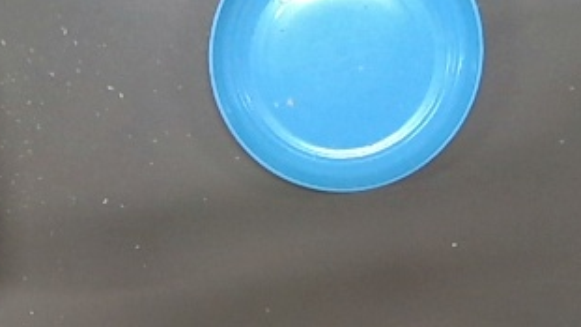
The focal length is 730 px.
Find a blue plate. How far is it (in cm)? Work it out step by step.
Location: (348, 34)
Opposite edges: (210, 53), (482, 53)
Span in pixels = 482 - 210 = 272 px
True span ≈ 19.9 cm
Depth = focal length * true span / span in pixels = 730 * 19.9 / 272 = 53.4 cm
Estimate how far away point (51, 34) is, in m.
0.55
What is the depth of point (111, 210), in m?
0.58
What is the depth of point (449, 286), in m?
0.59
